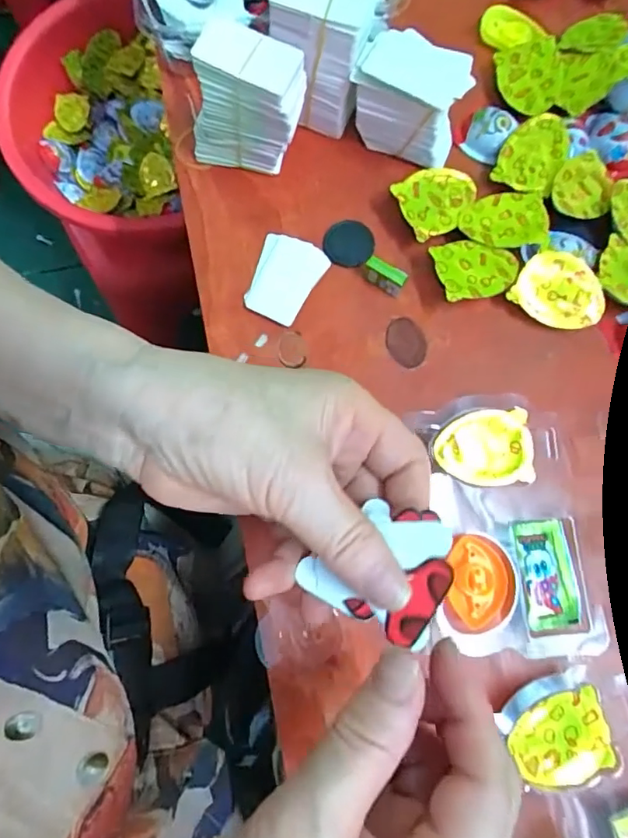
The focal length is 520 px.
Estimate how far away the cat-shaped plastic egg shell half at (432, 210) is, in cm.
31.8
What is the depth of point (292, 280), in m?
0.32
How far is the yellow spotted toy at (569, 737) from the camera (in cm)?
25.2
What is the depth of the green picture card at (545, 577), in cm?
27.5
